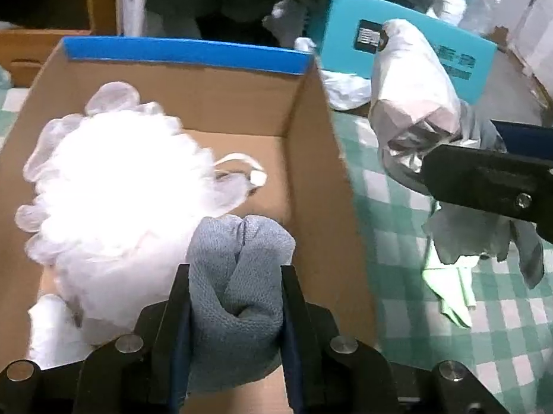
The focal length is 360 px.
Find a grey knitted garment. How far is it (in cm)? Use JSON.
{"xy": [236, 258], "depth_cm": 11.6}
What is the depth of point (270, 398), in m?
0.235
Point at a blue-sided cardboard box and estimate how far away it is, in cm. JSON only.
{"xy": [256, 101], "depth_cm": 33.8}
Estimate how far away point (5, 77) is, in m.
0.544
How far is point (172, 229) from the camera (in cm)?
20.2
